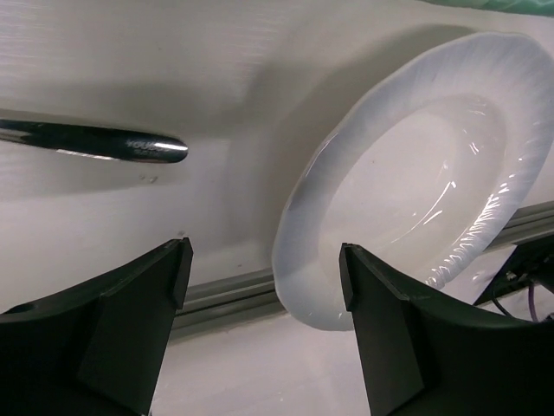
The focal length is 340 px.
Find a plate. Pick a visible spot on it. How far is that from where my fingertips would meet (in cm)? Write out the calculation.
Where the fingertips would meet: pixel (263, 249), depth ≈ 14.9 cm
Plate: pixel (435, 158), depth ≈ 24.7 cm
Ahead = object depth − fingertip depth = 24.7 − 14.9 = 9.8 cm
Right of the fingertips ≈ 12.2 cm
Down from the fingertips ≈ -5.5 cm
Distance = √(ahead² + right² + down²) = √(9.8² + 12.2² + (-5.5)²) = 16.6 cm
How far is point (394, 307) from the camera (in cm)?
8.8
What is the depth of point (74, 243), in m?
0.164
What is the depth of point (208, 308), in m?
0.235
